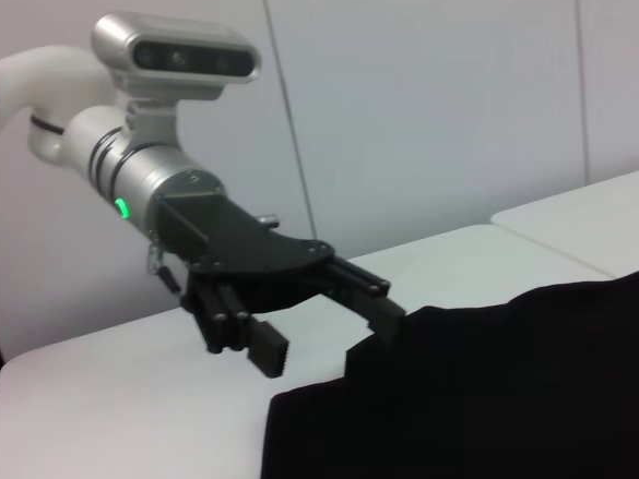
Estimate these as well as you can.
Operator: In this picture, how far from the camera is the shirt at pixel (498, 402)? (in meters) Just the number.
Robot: 0.470
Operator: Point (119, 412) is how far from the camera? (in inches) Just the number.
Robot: 22.4
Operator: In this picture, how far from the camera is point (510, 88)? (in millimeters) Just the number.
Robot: 855
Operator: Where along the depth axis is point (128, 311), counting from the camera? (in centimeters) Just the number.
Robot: 83.8
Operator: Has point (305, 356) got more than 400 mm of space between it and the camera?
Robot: Yes.
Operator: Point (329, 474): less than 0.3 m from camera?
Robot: No.
